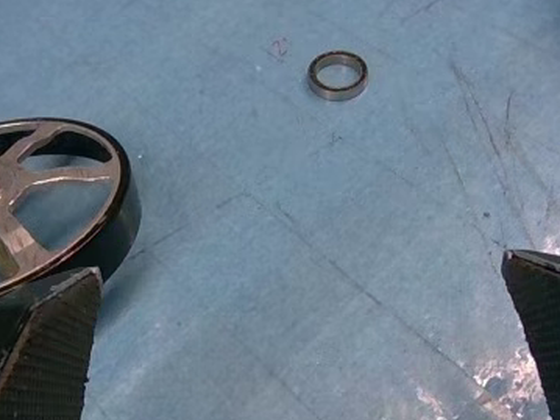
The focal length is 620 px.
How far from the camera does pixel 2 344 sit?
0.07 metres

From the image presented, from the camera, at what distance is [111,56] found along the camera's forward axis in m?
0.23

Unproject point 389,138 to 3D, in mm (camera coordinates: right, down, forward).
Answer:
(36, -23, 204)

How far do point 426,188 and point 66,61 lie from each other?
0.14 m

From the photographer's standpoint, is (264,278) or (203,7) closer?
(264,278)

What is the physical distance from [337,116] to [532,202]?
0.07m

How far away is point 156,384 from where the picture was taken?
0.533 ft

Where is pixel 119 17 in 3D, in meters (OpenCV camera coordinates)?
(-0.066, -0.079, 0.248)

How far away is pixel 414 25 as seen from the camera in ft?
0.76

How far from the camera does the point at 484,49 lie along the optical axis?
8.81 inches

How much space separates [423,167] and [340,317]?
5.8cm

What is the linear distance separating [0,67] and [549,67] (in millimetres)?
204

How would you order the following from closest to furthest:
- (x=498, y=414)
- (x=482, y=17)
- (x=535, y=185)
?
(x=498, y=414) < (x=535, y=185) < (x=482, y=17)

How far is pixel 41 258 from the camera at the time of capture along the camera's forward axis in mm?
146

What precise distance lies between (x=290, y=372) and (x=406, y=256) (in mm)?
48

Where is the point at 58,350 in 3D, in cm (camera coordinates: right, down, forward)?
(-3.2, 2.0, 8.6)

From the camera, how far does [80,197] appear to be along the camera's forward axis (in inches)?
7.76

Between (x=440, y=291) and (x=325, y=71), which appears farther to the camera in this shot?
(x=325, y=71)

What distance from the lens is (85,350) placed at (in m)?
0.10

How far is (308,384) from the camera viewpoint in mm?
161

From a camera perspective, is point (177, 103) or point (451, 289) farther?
point (177, 103)

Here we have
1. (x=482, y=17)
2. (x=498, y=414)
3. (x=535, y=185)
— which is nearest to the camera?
(x=498, y=414)

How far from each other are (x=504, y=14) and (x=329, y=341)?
145mm
